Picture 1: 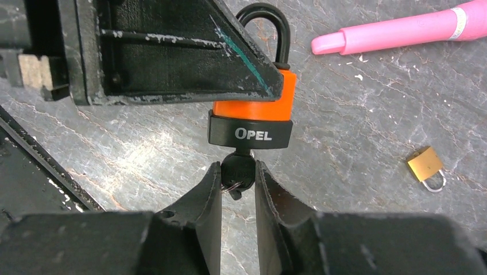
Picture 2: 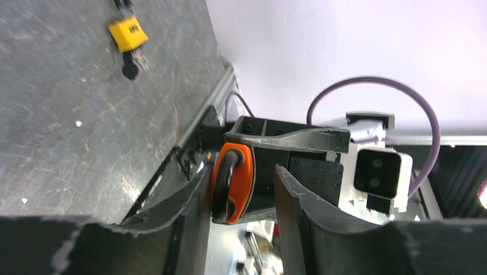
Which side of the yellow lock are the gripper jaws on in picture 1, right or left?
left
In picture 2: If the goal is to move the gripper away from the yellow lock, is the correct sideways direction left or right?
right
